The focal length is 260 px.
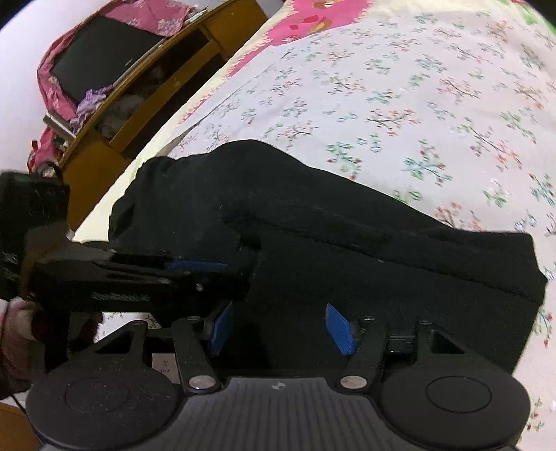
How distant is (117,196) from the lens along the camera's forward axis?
0.439 m

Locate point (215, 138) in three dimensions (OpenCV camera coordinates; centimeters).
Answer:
(-10.6, -16.8, 38.3)

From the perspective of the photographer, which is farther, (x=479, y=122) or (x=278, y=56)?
(x=278, y=56)

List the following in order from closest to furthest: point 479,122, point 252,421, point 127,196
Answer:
point 252,421, point 479,122, point 127,196

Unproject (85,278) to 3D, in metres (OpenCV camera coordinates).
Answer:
(-0.088, 0.016, 0.089)

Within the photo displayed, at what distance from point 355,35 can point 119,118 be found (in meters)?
0.788

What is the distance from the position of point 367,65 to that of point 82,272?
408 millimetres

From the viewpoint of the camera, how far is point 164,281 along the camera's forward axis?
11.6cm

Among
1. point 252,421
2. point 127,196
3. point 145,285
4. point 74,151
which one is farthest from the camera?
point 74,151

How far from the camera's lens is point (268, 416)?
0.144 feet

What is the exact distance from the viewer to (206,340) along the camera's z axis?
0.265ft

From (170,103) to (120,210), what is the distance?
0.652 metres

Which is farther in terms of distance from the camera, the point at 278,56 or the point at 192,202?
the point at 278,56

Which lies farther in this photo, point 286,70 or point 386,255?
point 286,70

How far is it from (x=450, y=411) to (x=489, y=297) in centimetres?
8.7

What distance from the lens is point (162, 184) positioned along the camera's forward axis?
13.19 inches

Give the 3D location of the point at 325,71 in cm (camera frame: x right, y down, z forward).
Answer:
(7.0, -26.9, 33.6)

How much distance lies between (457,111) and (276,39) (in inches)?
20.76

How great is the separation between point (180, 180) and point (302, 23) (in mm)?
580

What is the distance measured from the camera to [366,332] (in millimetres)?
79

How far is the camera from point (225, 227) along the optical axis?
225 mm

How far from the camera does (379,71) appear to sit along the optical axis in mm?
281

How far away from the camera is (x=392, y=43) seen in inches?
11.57
